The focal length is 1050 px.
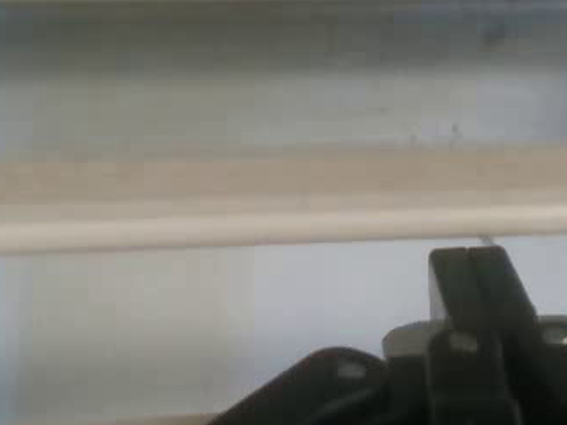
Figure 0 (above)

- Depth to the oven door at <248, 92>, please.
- about 16.0 inches
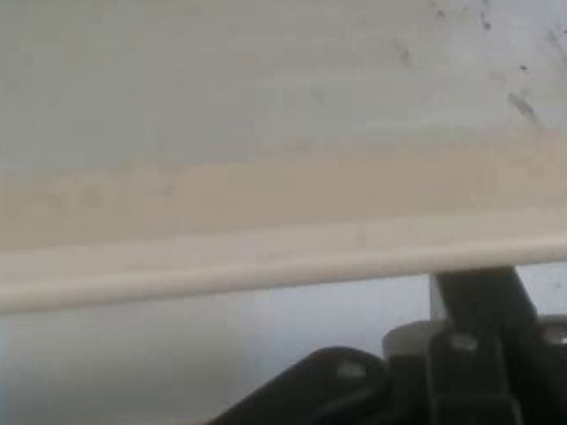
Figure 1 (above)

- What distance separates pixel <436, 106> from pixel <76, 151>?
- about 5.1 inches
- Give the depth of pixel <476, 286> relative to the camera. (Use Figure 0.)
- about 6.2 inches
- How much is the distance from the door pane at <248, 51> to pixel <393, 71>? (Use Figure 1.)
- about 2.1 inches
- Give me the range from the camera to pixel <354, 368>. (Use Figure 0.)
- about 5.3 inches
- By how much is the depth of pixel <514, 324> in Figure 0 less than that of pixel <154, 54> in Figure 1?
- 9.2 inches
